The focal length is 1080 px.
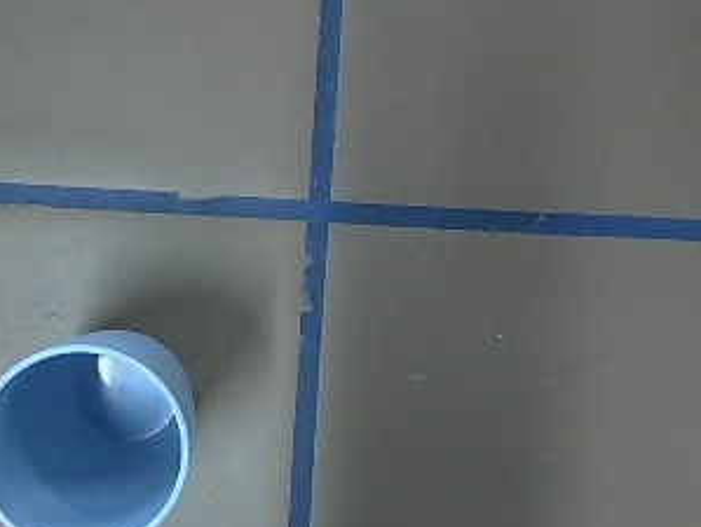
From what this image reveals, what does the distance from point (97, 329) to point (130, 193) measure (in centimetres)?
6.5

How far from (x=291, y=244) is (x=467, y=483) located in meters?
0.139

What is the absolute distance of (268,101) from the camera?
49.1 cm

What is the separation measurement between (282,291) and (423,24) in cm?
13.8

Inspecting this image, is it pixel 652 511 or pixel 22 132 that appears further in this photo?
pixel 652 511

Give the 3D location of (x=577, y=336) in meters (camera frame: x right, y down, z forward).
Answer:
(0.105, 0.033, 0.508)

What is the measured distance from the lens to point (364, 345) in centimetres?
50.5

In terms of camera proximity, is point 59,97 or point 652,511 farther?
point 652,511

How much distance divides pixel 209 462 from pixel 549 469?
159mm

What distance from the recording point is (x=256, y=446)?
508 mm

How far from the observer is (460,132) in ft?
1.627

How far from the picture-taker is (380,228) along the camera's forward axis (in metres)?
0.499

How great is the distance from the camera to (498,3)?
490mm

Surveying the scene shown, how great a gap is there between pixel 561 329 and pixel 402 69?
0.462 ft

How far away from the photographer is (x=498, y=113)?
1.627 ft

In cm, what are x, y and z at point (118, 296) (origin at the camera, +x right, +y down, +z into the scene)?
(-10.7, 1.5, 49.8)

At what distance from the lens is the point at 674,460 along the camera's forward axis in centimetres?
51.7

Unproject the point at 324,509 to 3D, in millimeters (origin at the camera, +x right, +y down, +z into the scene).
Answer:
(-12, 115, 513)

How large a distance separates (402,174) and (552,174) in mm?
69

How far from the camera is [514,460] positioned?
1.685 ft

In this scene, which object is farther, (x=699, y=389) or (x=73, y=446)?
(x=699, y=389)
